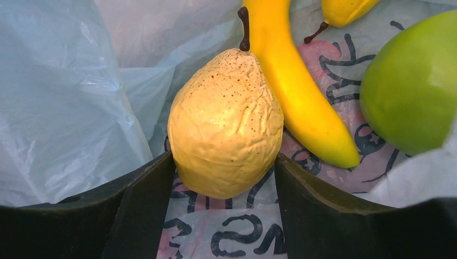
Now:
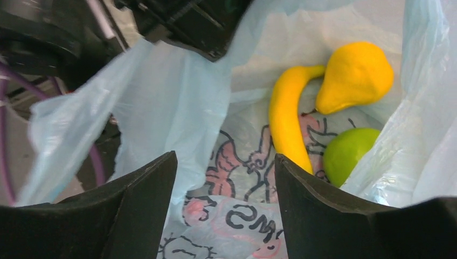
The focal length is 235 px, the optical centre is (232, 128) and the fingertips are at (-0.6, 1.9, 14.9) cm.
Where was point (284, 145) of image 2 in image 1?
[283, 101]
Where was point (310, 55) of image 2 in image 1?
out of view
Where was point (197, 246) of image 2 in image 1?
out of view
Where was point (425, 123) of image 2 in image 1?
out of view
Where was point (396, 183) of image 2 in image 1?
out of view
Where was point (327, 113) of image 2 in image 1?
[348, 22]
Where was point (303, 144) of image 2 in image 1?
[318, 91]
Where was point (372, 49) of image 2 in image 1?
out of view
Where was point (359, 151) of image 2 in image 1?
[435, 61]
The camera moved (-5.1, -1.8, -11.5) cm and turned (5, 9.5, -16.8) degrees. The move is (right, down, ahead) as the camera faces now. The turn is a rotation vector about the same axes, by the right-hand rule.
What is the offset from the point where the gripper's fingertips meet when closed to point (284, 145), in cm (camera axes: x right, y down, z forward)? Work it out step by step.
In image 1: (283, 101)
Lens distortion: small
Without the rotation = (283, 101) rotated by (-5, -9.5, 16.8) degrees = (246, 132)
Disparity in x = 246 - 284 = -38 px
Pixels from centre = 246 - 232 = 14 px
Depth = (focal length × move right - pixels from centre × move ahead) / disparity = (235 × (-5.1) - 14 × (-11.5)) / (-38) = (-1198.5 - (-161)) / (-38) = -1037.5 / (-38) = 27.3 cm
Right of the camera = (x - centre x) × depth / focal length = (284 - 232) × 27.3 / 235 = 6.0 cm
Down from the camera = (y - centre y) × depth / focal length = (145 - 128) × 27.3 / 235 = 2.0 cm
From the fingertips = (right, down, depth) - fingertips = (6.0, 2.0, 27.3) - (-0.6, 1.9, 14.9) = (6.6, 0.1, 12.4) cm
Between the fingers? no
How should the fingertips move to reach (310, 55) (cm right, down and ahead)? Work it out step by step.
In image 1: out of view, so can't triangulate
Depth by eye ≈ 31.6 cm
Right of the camera = (x - centre x) × depth / focal length = (310 - 232) × 31.6 / 235 = 10.5 cm
Down from the camera = (y - centre y) × depth / focal length = (55 - 128) × 31.6 / 235 = -9.8 cm
From the fingertips = (right, down, depth) - fingertips = (10.5, -9.8, 31.6) - (-0.6, 1.9, 14.9) = (11.1, -11.7, 16.7) cm
Between the fingers? no
